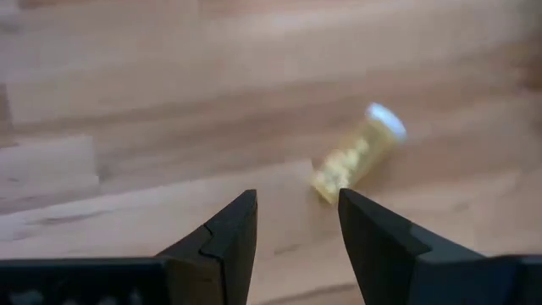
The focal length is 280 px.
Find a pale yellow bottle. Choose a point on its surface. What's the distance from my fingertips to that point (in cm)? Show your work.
Where the fingertips would meet: pixel (303, 200), depth ≈ 10.9 cm
Pale yellow bottle: pixel (378, 135), depth ≈ 18.7 cm
Ahead = object depth - fingertip depth = 18.7 - 10.9 = 7.8 cm
Right of the fingertips ≈ 5.9 cm
Down from the fingertips ≈ -3.0 cm
Straight-line distance = √(ahead² + right² + down²) = √(7.8² + 5.9² + (-3.0)²) = 10.2 cm
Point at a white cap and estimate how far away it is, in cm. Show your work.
Location: (378, 113)
Opposite edges: (369, 106), (406, 134)
Apparent size = √((406 - 369)² + (134 - 106)²) = 46 px
Real size ≈ 3.2 cm
Depth = focal length · real size / apparent size = 280 · 3.2 / 46 = 19.5 cm
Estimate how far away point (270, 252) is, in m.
0.185
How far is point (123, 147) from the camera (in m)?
0.183
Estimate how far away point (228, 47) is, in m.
0.184
